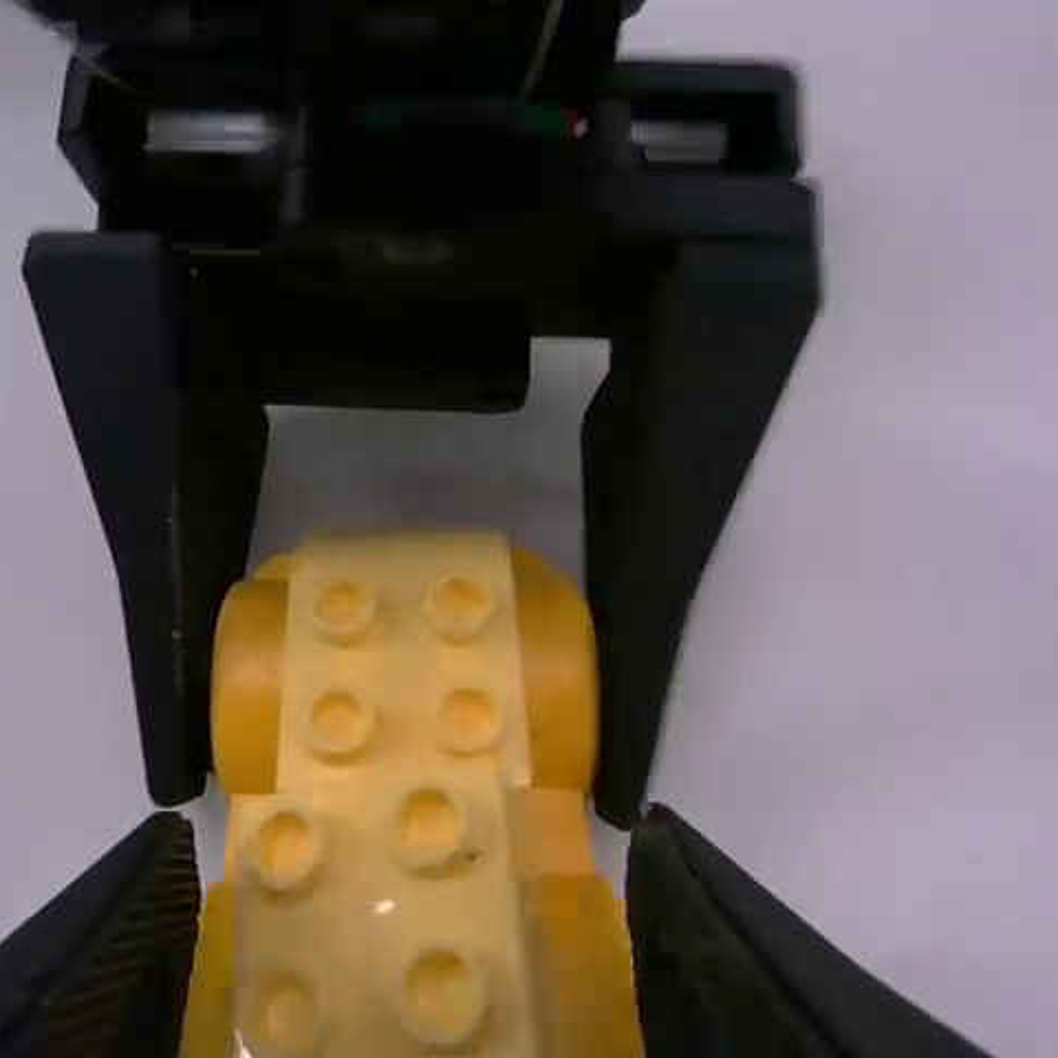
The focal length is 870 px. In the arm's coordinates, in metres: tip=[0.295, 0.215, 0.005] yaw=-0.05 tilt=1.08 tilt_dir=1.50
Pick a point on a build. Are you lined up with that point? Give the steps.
Build: pixel (391, 929)
Where the gripper would land if lowered vertically: (409, 861)
Gap right in the image: about -0.003 m
Gap up in the image: about -0.006 m
Image right, in the arm's axes = (cos(yaw), sin(yaw)) = (cos(-0.05), sin(-0.05)) = (0.999, -0.050)
Image up, in the arm's axes = (-sin(yaw), cos(yaw)) = (0.050, 0.999)
Move = gap right * image right + gap up * image up = -0.003 * (0.999, -0.050) + (-0.006) * (0.050, 0.999) = (-0.003, -0.006) m
Goal = tip + move = (0.295, 0.215) + (-0.003, -0.006) = (0.292, 0.209) m
Length of the move = sqrt((-0.003)^2 + (-0.006)^2) = 0.007 m
Lined up (within 0.02 m)? 0.007 < 0.02, so yes
